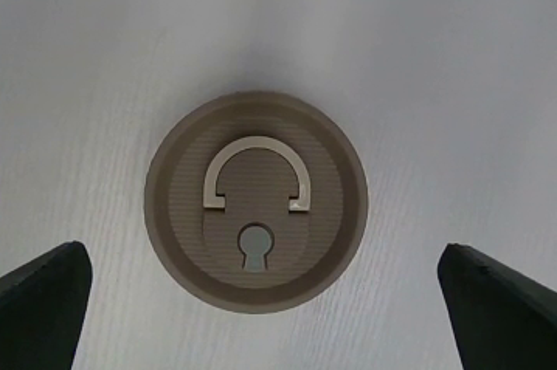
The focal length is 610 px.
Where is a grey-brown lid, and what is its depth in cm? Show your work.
Pixel: (255, 194)
Edges: (145, 202), (366, 202)
Size in the image = 366 − 145 = 221 px
Actual size ≈ 11.5 cm
Depth = focal length × actual size ÷ size in the image = 610 × 11.5 ÷ 221 = 31.7 cm
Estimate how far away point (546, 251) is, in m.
0.340
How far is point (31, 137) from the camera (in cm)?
31.6
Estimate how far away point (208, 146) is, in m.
0.309
